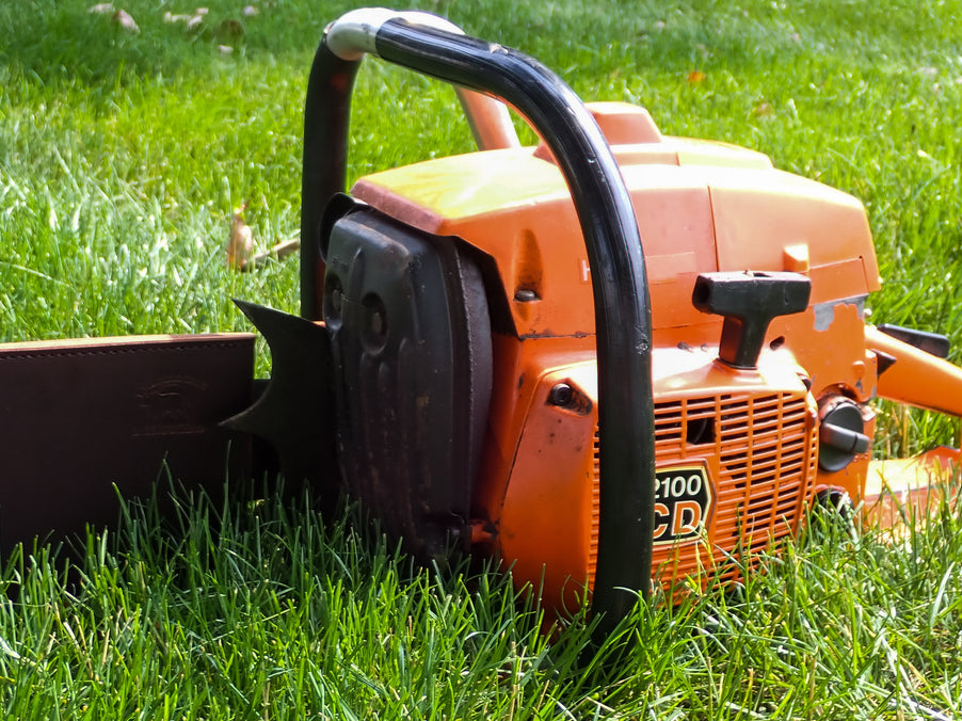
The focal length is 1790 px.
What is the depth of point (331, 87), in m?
1.050
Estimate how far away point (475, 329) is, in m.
0.906
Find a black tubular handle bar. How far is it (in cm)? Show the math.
Position in the image: (595, 225)
Edges: (379, 9), (646, 593)
Size in pixels = sqrt((646 - 379)^2 + (593 - 9)^2) = 642 px
Actual size ≈ 30.1 cm
Depth = focal length * actual size / size in pixels = 1790 * 30.1 / 642 = 83.9 cm
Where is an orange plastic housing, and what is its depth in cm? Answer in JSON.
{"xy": [689, 380], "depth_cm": 90.6}
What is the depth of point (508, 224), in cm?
90.2
